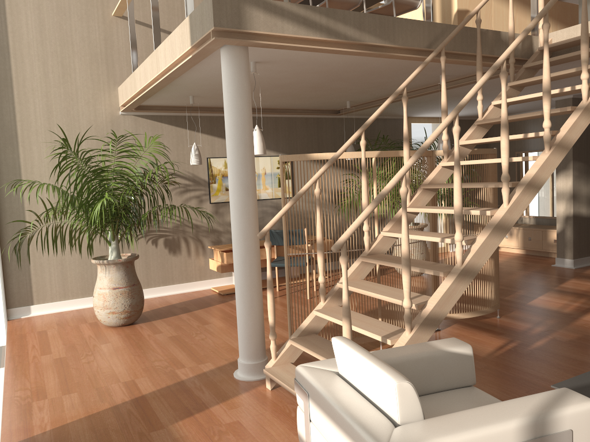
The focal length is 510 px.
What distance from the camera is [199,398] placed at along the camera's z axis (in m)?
3.47

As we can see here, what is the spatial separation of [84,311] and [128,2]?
359cm

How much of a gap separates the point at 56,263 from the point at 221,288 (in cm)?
206

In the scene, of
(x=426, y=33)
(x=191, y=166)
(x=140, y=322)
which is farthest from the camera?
(x=191, y=166)

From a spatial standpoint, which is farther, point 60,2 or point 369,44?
point 60,2

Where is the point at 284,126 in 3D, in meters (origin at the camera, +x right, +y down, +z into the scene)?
(-0.16, -1.40, 7.53)

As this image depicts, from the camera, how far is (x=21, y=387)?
3.84 m

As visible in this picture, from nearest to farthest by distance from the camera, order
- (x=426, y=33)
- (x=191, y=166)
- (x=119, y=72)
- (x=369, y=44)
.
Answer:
(x=369, y=44), (x=426, y=33), (x=119, y=72), (x=191, y=166)

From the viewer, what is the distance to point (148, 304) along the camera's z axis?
633 centimetres

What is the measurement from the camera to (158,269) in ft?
22.1

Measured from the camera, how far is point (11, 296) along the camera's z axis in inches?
234

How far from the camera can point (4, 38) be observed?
5780mm

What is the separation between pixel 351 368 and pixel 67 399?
239 cm

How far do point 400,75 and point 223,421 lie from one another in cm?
385

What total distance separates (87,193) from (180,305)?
1.80 meters

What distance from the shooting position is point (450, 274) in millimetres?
3098

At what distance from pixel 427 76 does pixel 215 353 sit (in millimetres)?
3588

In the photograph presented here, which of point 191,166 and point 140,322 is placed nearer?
point 140,322

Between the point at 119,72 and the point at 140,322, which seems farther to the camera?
the point at 119,72

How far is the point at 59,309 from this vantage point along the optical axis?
6.17 meters

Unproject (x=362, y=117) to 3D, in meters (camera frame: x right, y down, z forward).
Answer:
(1.07, -1.65, 8.17)

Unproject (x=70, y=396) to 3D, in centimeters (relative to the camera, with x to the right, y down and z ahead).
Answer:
(-159, 124, 361)

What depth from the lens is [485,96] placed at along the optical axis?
6.72 m
